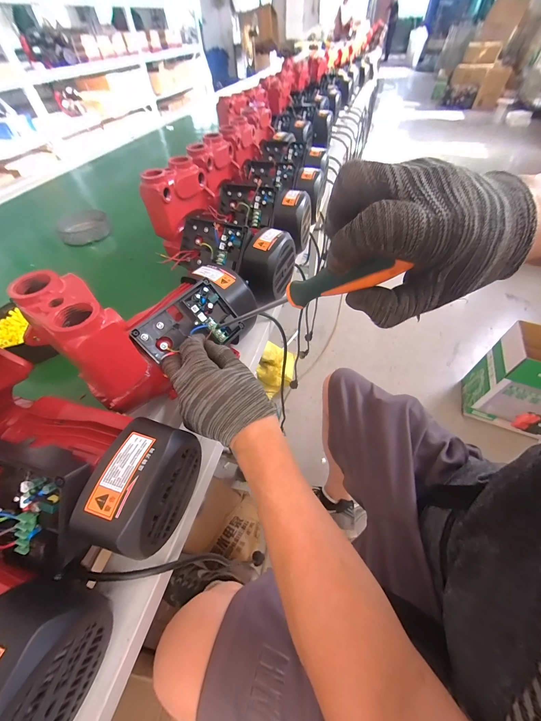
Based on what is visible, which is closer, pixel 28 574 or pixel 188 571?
pixel 28 574

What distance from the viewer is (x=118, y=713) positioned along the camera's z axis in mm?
489

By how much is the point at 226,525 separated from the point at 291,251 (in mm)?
743

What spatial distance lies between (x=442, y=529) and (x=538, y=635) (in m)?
0.174

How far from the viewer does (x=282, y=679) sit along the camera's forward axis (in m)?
0.272

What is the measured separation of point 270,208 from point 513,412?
1.162 meters

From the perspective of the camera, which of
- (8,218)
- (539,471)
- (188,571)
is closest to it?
(539,471)

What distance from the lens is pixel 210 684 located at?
270mm

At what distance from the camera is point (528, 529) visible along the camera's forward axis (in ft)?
0.832

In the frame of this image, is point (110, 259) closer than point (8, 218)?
Yes

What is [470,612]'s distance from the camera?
25.1 centimetres

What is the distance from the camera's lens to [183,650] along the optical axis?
290 millimetres

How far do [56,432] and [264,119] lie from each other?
0.893 metres

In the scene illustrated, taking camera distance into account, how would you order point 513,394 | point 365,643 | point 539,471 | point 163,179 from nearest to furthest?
point 365,643
point 539,471
point 163,179
point 513,394

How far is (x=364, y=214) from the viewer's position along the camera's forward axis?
136 millimetres

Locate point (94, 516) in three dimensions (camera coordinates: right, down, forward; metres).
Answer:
(-0.141, 0.126, 0.210)

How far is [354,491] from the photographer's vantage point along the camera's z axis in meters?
0.523

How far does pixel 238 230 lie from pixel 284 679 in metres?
0.582

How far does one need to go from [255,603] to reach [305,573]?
0.149 metres

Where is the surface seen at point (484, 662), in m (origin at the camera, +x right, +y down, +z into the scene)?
(0.172, 0.243, 0.210)

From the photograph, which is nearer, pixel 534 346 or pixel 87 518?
pixel 87 518

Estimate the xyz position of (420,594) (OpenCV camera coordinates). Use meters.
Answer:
(0.186, 0.291, 0.325)

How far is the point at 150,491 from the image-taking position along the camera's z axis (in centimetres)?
22.3
